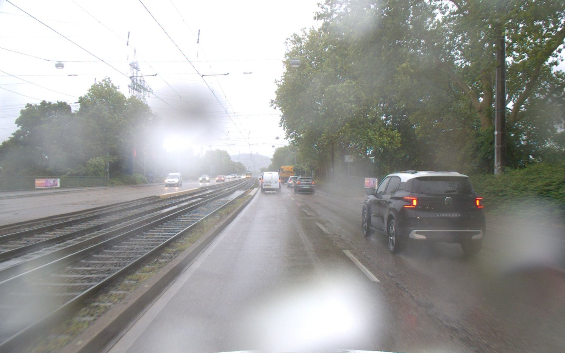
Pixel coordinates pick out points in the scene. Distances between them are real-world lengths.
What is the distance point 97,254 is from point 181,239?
253 cm

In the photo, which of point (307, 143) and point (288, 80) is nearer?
point (288, 80)

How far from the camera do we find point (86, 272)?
28.8 ft

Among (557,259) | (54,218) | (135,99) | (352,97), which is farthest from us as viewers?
(135,99)

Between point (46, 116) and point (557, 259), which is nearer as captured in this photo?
point (557, 259)

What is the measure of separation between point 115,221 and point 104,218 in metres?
2.27

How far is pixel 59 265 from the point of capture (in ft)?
29.6

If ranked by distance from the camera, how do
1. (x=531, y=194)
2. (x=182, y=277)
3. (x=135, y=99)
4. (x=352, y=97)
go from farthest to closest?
1. (x=135, y=99)
2. (x=352, y=97)
3. (x=531, y=194)
4. (x=182, y=277)

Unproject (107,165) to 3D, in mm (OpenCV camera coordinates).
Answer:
(-23927, -1063, 63175)

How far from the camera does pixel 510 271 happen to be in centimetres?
792

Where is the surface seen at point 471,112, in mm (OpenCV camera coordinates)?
(11933, -3753, 30740)

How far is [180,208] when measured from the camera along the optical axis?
919 inches

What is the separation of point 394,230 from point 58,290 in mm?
5731

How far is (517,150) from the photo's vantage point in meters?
20.1

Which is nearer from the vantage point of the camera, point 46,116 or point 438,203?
point 438,203

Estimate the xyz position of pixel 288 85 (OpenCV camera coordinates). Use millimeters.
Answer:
(160, -9368, 52760)

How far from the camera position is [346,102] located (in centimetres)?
5097

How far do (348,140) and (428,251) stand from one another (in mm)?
51062

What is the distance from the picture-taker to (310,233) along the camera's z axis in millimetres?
12465

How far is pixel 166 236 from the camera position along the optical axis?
13793mm

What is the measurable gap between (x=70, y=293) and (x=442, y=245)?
20.3 feet

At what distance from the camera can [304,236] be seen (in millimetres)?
11816

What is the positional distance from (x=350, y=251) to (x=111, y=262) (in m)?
4.89
